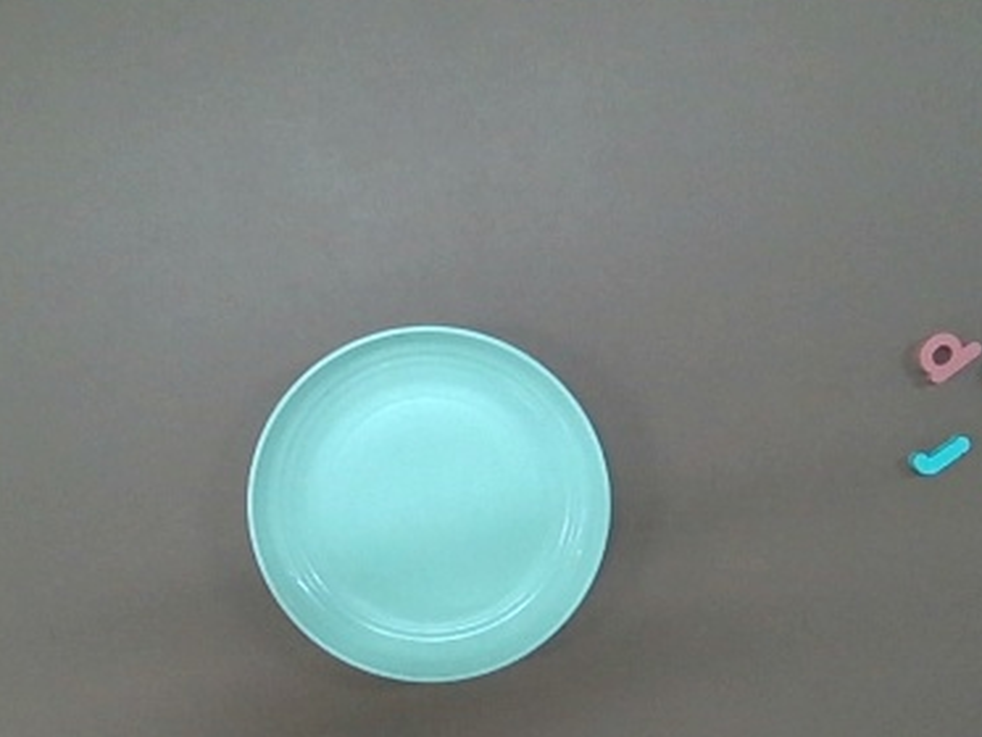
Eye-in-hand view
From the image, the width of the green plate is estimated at 20 cm.
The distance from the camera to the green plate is 58 cm.
